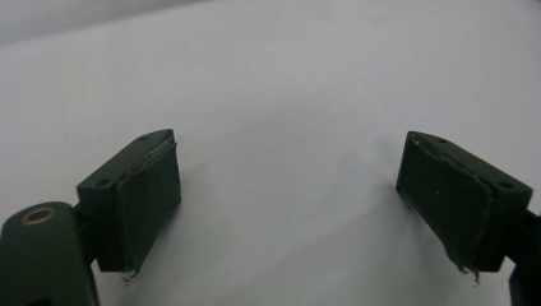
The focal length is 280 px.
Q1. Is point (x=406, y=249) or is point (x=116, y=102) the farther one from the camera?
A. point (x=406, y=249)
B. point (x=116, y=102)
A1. B.

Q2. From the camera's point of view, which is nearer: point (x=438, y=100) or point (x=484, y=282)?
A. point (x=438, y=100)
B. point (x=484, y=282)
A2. B.

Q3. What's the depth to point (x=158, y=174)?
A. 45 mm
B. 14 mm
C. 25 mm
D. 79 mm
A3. D.

